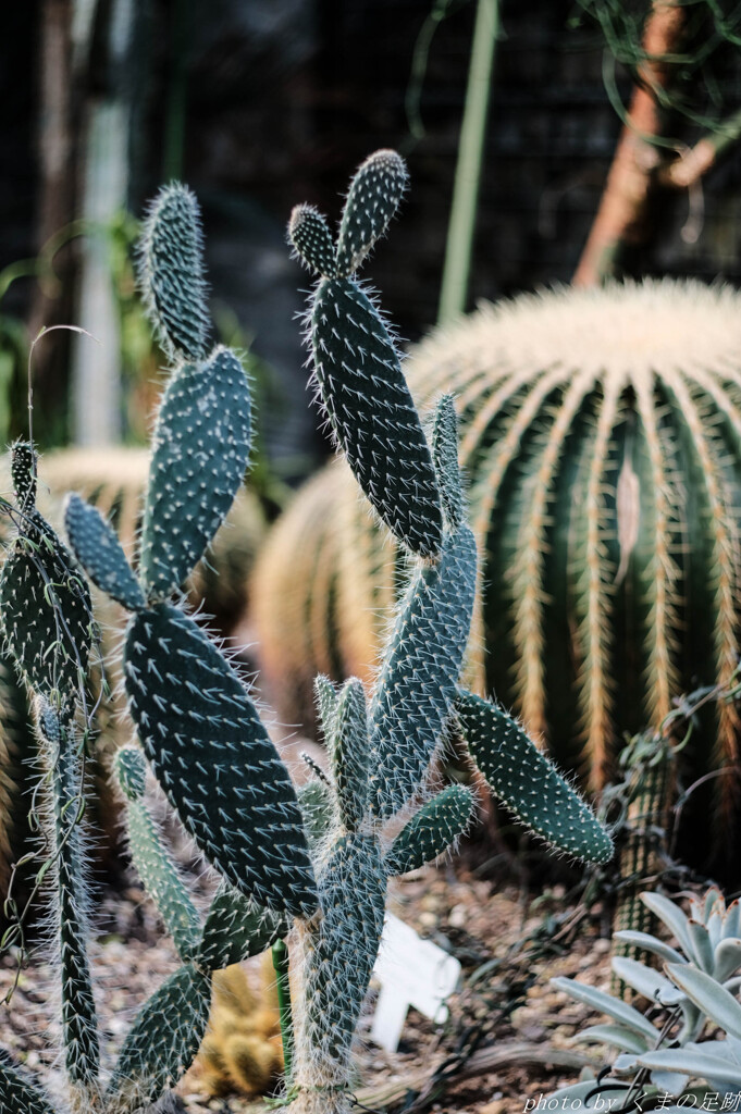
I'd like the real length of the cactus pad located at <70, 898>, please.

20.1 cm.

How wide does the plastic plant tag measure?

5.1 cm.

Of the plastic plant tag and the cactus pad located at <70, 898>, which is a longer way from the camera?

The plastic plant tag.

